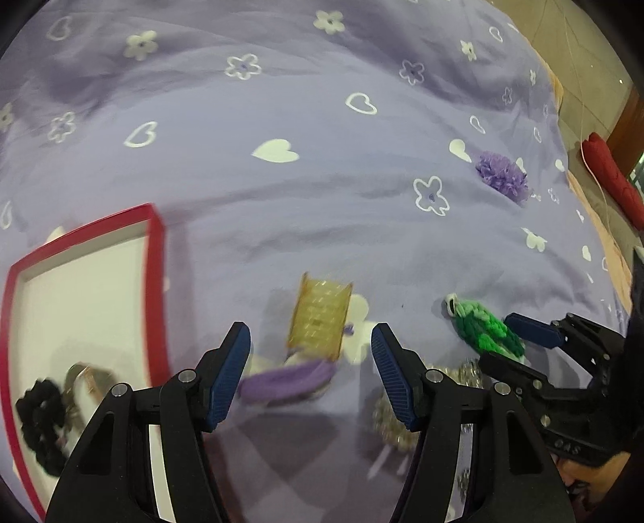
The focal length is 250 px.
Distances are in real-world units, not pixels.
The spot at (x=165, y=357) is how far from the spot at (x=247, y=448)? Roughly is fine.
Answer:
7 cm
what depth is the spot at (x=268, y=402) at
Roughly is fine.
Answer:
12 cm
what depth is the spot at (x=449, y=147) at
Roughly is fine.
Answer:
26 cm
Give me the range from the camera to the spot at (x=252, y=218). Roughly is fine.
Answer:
17 cm
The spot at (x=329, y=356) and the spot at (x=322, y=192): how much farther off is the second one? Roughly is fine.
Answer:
6 cm
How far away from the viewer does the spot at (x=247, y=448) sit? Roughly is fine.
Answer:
10 cm
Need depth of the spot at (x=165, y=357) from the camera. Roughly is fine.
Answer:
12 cm
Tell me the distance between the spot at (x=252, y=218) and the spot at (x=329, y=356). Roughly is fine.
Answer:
10 cm
